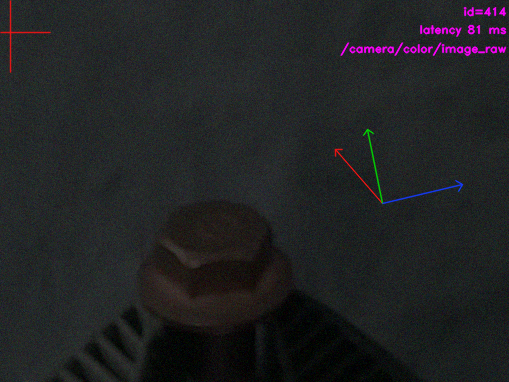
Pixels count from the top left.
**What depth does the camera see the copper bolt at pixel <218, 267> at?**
4.5 inches.

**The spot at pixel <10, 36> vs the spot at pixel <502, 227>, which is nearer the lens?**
The spot at pixel <502, 227>.

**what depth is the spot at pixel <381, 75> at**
8.2 inches.

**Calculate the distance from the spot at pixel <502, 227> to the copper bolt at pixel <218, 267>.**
3.9 inches.

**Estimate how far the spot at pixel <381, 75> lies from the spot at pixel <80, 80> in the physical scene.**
3.1 inches.

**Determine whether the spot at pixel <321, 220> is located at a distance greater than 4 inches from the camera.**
Yes.

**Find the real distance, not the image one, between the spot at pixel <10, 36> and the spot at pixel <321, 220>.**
4.0 inches.

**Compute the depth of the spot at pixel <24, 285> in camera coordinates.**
8.0 inches.

